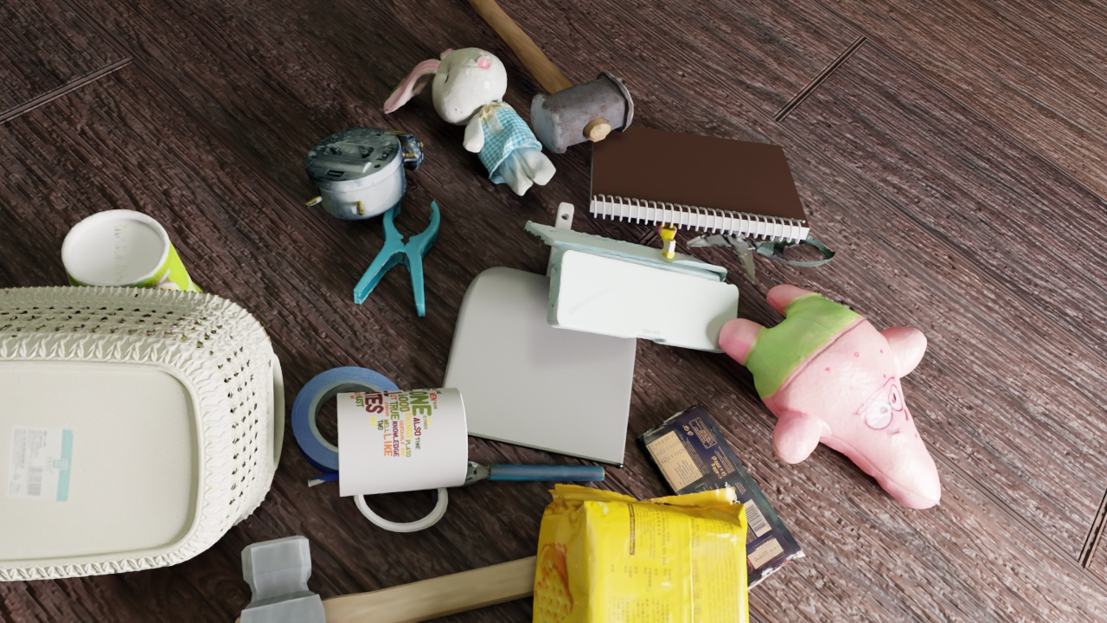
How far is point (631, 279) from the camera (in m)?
0.686
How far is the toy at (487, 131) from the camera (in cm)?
78.9
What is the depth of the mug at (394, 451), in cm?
59.3
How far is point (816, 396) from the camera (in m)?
0.662
